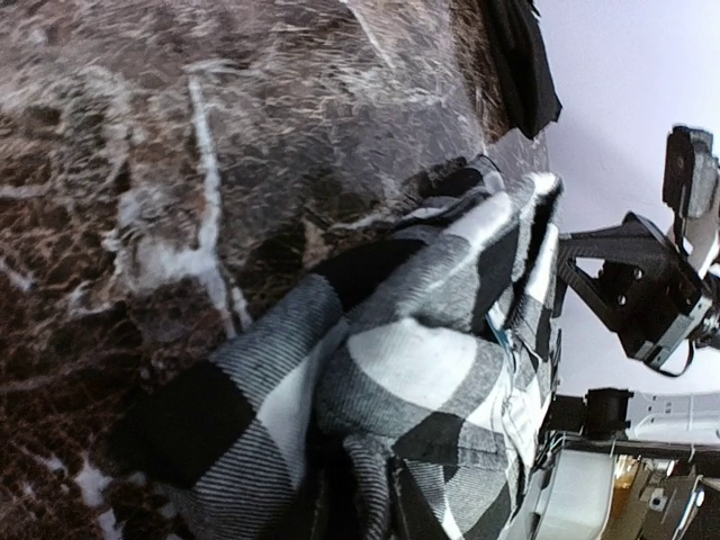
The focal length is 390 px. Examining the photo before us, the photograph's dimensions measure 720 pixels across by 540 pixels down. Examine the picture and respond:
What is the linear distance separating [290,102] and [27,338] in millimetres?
95

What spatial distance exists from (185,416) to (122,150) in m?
0.06

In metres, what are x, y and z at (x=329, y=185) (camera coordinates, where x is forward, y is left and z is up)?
(0.125, 0.007, 0.028)

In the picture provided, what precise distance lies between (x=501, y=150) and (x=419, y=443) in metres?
0.28

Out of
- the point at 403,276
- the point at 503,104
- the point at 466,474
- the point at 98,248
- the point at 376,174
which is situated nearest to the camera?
the point at 98,248

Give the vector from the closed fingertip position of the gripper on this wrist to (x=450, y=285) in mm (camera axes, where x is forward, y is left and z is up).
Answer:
(8, -24, 50)

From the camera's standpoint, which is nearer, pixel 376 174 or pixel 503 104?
pixel 376 174

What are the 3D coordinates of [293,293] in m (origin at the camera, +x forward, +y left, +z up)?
(0.097, 0.014, -0.005)

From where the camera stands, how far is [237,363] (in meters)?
0.08

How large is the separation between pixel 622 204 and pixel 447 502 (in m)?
0.67

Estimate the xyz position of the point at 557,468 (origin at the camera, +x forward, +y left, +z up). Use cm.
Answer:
(74.5, -49.2, -46.8)

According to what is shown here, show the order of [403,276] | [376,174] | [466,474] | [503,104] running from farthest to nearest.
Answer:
1. [503,104]
2. [376,174]
3. [466,474]
4. [403,276]

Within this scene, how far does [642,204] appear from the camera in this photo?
0.55m

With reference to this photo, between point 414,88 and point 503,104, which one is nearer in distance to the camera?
point 414,88

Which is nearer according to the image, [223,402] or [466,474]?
[223,402]

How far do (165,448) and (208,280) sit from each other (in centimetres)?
4.2

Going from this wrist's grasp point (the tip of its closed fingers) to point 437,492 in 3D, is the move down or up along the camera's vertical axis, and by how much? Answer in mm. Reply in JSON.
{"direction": "down", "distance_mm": 18}

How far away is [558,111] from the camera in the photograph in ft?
1.62

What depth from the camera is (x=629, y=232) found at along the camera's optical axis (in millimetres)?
207

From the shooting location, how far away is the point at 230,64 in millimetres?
91

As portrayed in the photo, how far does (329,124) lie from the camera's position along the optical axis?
12.5 centimetres

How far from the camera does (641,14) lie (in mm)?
431

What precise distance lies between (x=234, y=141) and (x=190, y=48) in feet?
0.09

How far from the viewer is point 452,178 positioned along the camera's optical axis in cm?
19.0

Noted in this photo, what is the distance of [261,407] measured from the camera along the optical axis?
72 mm

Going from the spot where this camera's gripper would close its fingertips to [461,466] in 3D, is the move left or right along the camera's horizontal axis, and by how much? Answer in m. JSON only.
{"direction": "right", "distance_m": 0.037}

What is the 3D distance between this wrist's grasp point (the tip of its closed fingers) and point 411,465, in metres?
0.01
